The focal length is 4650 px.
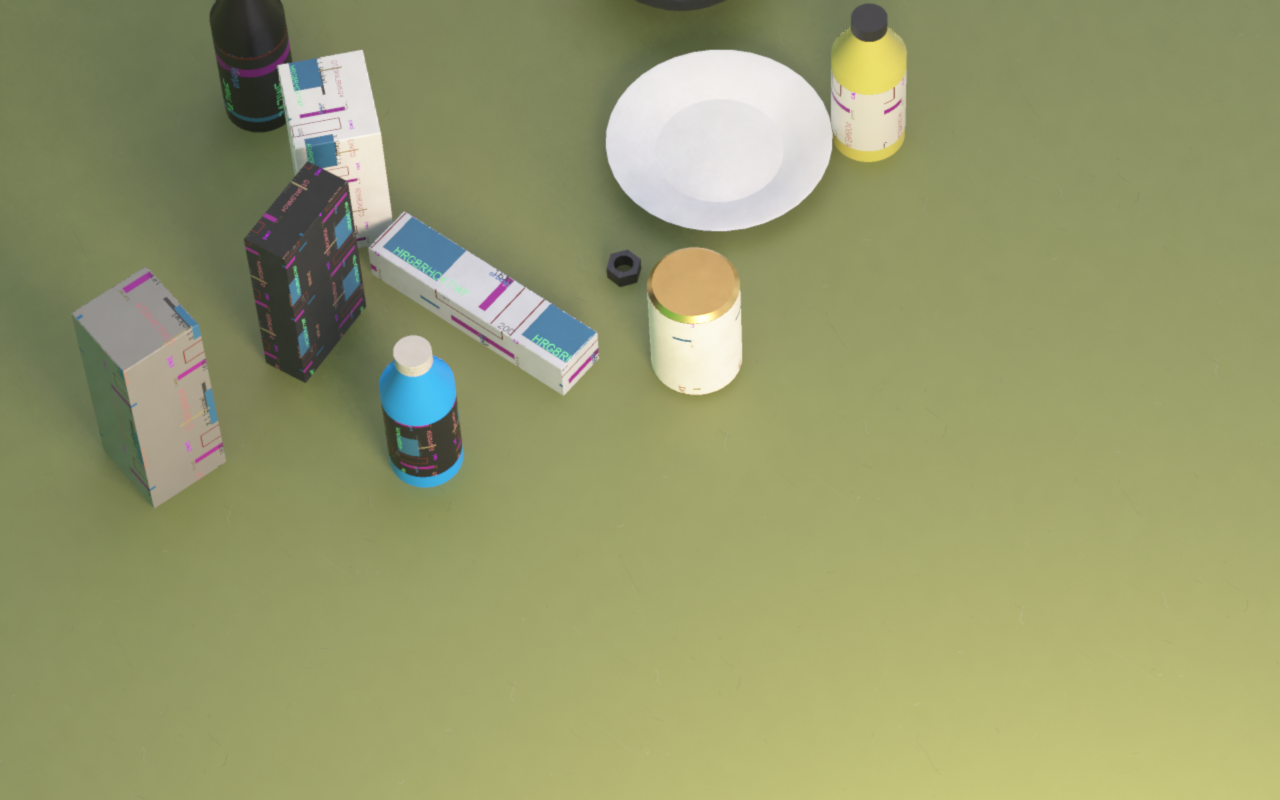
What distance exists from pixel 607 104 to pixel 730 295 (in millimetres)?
316

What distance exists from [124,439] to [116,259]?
0.239m

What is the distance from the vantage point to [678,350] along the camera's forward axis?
3.710m

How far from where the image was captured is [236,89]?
3.883 metres

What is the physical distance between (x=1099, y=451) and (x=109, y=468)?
796 mm

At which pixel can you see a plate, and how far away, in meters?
(719,140), 3.901 meters

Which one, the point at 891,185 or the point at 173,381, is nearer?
the point at 173,381

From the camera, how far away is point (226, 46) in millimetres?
3837

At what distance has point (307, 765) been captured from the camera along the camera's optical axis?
3.585 metres

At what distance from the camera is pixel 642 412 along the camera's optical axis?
3.756 m

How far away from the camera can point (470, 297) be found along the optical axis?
3.778 meters

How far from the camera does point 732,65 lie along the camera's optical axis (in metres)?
3.930

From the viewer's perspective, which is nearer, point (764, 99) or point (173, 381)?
point (173, 381)

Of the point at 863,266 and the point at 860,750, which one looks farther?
the point at 863,266

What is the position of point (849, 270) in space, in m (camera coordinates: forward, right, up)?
(3.827, 0.173, 0.107)

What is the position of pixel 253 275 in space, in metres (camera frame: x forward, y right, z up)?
(3.689, -0.307, 0.099)

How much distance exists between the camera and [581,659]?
11.906 ft

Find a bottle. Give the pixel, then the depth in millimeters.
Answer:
(420, 415), 3637 millimeters

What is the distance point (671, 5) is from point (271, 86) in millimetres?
346
